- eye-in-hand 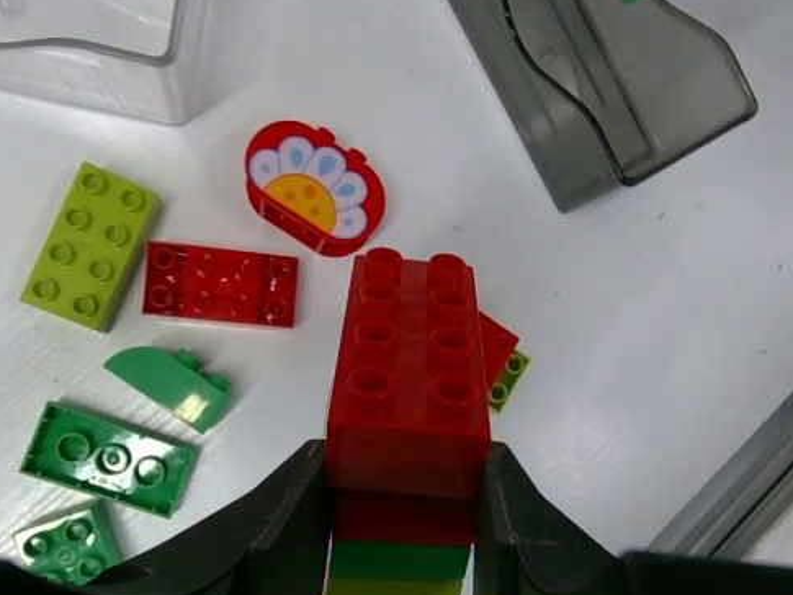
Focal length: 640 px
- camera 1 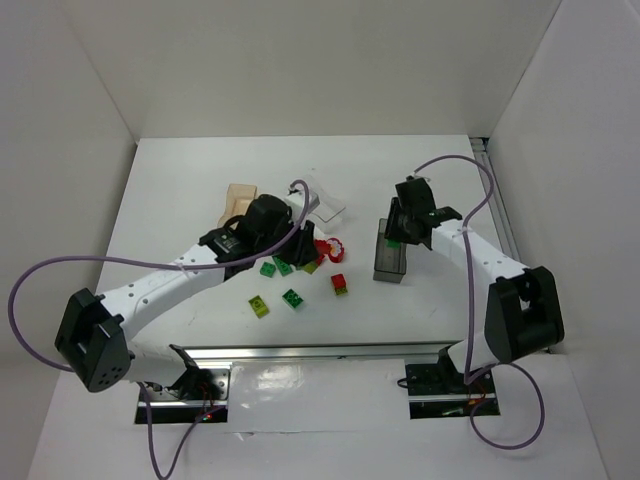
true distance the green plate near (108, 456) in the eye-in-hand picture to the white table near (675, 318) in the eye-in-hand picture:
11 inches
